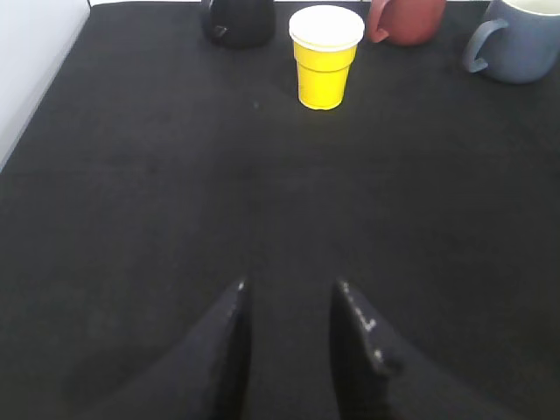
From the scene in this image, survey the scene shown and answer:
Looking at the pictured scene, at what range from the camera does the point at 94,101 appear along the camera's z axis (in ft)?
1.532

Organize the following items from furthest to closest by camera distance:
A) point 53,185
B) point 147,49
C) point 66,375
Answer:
point 147,49 → point 53,185 → point 66,375

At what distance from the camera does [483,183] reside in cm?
38.7

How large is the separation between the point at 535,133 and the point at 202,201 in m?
0.334

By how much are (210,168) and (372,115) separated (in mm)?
180

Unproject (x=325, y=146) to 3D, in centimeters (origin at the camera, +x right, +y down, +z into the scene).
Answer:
(4.4, -4.8, 41.9)

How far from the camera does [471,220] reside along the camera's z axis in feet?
1.175

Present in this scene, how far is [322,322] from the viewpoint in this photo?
0.300m

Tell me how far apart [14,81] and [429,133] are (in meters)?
0.432

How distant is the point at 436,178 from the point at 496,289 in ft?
0.372

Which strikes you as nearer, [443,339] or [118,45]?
[443,339]

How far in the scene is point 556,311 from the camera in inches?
12.00

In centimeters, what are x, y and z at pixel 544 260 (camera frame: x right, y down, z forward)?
(20.3, 5.0, 33.3)

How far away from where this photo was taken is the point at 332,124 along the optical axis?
0.441 metres

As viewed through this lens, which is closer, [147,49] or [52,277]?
[52,277]

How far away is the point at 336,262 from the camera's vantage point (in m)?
0.332

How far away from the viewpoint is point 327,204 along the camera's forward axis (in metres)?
0.371

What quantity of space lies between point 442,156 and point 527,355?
190 mm

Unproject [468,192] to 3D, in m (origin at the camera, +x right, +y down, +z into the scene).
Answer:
(0.165, -0.003, 0.379)

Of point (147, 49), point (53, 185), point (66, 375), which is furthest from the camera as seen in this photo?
point (147, 49)

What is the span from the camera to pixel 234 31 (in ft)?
1.718

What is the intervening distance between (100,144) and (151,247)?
0.141 m
